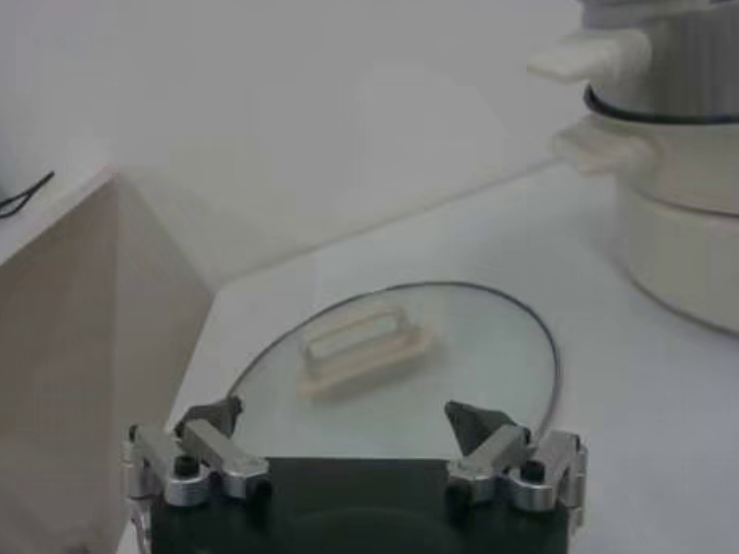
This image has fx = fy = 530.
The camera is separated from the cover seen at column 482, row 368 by 398 mm.
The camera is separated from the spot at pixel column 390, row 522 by 133 mm.
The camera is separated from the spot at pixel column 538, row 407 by 350 mm.
